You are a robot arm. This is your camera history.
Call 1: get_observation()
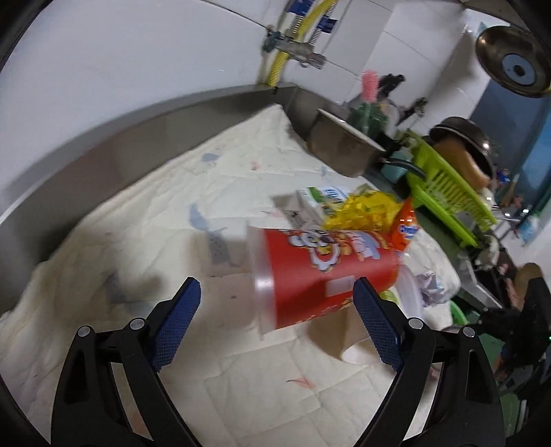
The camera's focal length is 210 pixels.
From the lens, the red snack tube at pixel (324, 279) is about 5 inches away.
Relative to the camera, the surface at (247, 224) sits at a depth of 10 inches.
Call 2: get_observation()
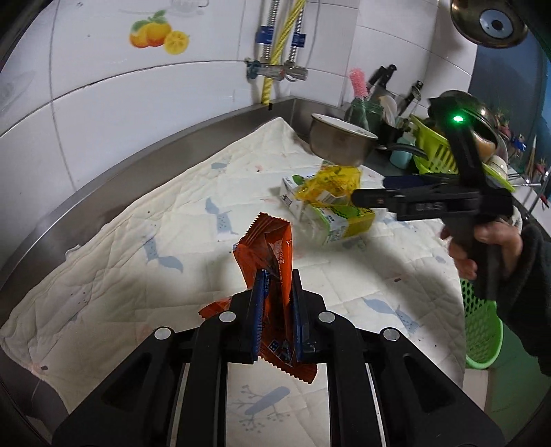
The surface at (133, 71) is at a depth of 6 inches.
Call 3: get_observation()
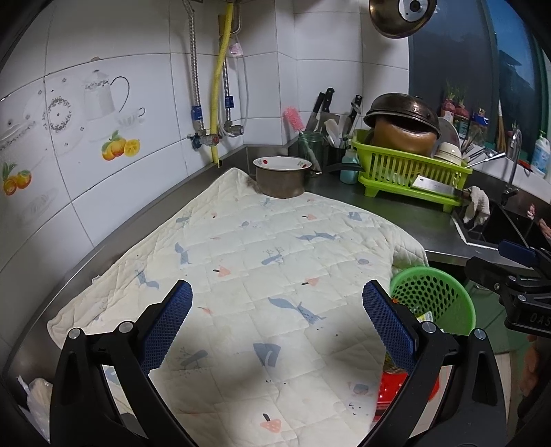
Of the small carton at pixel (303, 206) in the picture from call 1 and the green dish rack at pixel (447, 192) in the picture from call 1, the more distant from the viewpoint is the green dish rack.
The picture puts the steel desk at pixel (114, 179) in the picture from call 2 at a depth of 7 inches.
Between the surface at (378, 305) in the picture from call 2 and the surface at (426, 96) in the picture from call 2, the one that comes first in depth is the surface at (378, 305) in the picture from call 2.
